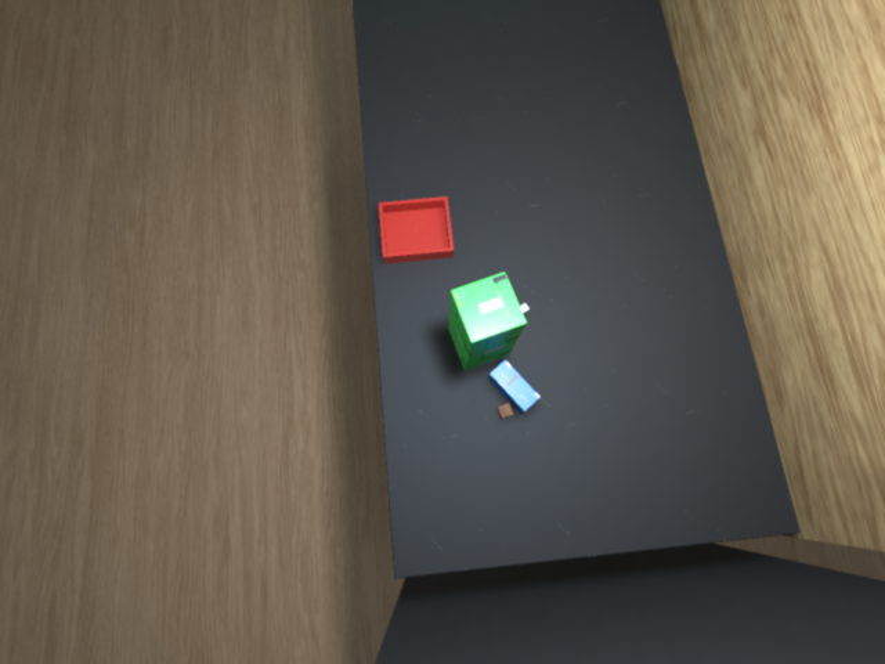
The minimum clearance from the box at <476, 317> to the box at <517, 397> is 14 mm.
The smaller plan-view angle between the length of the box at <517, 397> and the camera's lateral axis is 48 degrees.
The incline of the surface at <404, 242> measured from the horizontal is 0 degrees.
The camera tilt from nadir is 16 degrees.
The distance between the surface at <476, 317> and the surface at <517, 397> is 241 mm.
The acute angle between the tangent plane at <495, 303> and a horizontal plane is 0 degrees.
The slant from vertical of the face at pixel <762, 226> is 0 degrees.
